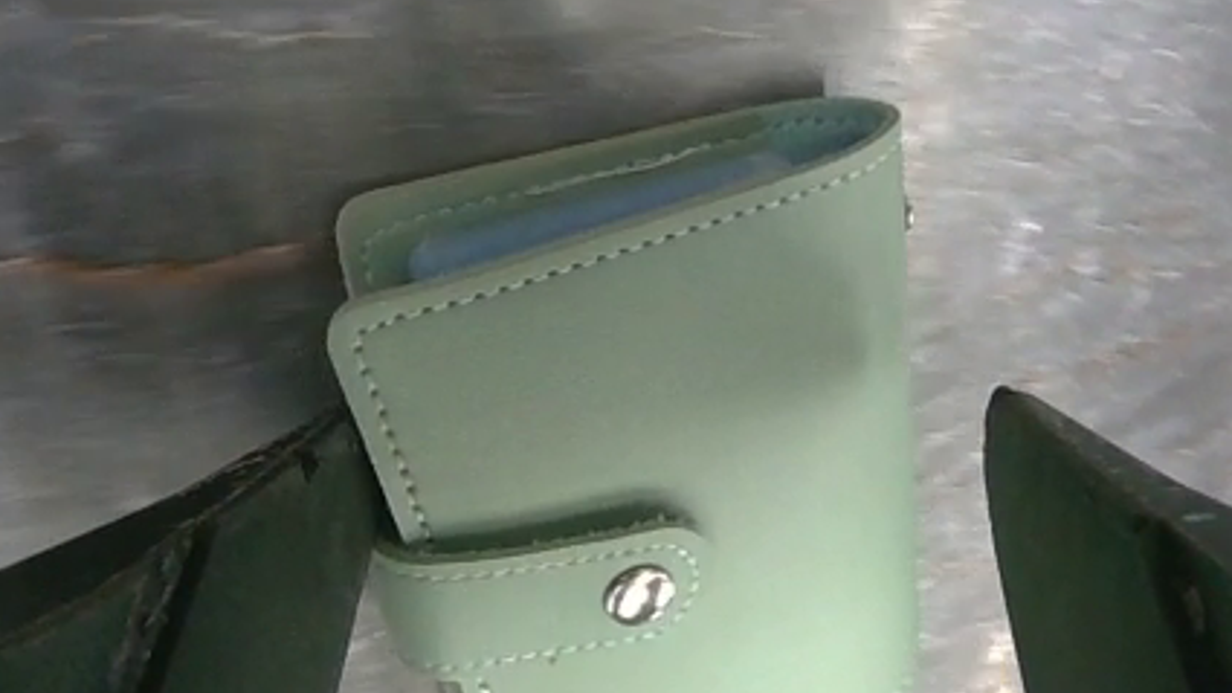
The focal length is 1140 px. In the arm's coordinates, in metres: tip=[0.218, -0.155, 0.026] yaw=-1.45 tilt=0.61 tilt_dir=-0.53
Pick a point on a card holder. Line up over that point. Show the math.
Card holder: at (644, 453)
Spot straight below the gripper: (677, 431)
Offset right in the picture ≈ -0.006 m
Offset up in the picture ≈ 0.002 m
Picture right, in the arm's axes = (cos(yaw), sin(yaw)) = (cos(-1.45), sin(-1.45)) = (0.121, -0.993)
Picture up, in the arm's axes = (-sin(yaw), cos(yaw)) = (0.993, 0.121)
Move = offset right × picture right + offset up × picture up = -0.006 × (0.121, -0.993) + 0.002 × (0.993, 0.121) = (0.001, 0.006) m
Goal = tip + move = (0.218, -0.155) + (0.001, 0.006) = (0.219, -0.149) m
Length of the move = √(0.001² + 0.006²) = 0.006 m
Lined up before moving (within 0.02 m)? 0.006 < 0.02, so yes
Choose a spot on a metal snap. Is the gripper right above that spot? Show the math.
Metal snap: at (639, 590)
Spot straight below the gripper: (677, 431)
Offset right in the picture ≈ -0.008 m
Offset up in the picture ≈ -0.018 m
Picture right, in the arm's axes = (cos(yaw), sin(yaw)) = (cos(-1.45), sin(-1.45)) = (0.121, -0.993)
Picture up, in the arm's axes = (-sin(yaw), cos(yaw)) = (0.993, 0.121)
Move = offset right × picture right + offset up × picture up = -0.008 × (0.121, -0.993) + (-0.018) × (0.993, 0.121) = (-0.019, 0.006) m
Goal = tip + move = (0.218, -0.155) + (-0.019, 0.006) = (0.199, -0.149) m
Length of the move = √((-0.019)² + 0.006²) = 0.01992 m
Lined up (within 0.02 m)? 0.01992 < 0.02, so yes
